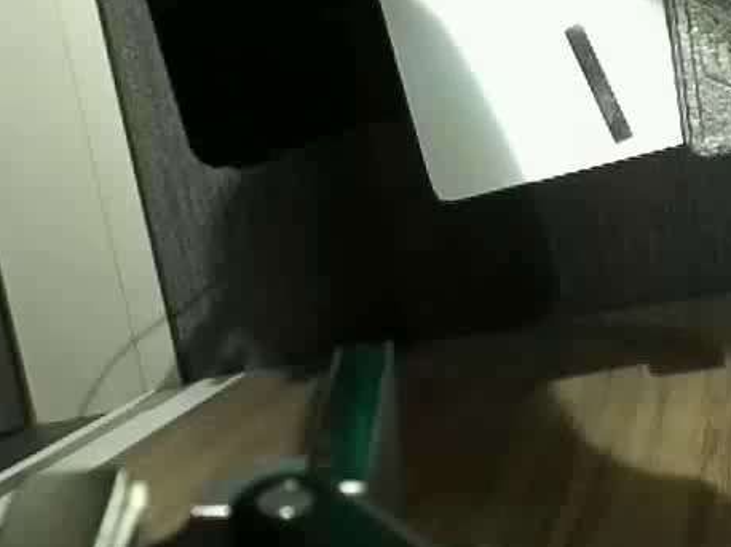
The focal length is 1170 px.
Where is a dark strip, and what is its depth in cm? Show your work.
Location: (600, 83)
Endpoints: (573, 28), (624, 139)
Span in the image = √((624 - 573)² + (139 - 28)²) = 122 px
Physical span ≈ 5.8 cm
Depth = focal length × physical span / span in the image = 1170 × 5.8 / 122 = 55.6 cm
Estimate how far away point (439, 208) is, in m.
1.397
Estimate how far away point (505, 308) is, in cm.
139.1
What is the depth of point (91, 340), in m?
1.556
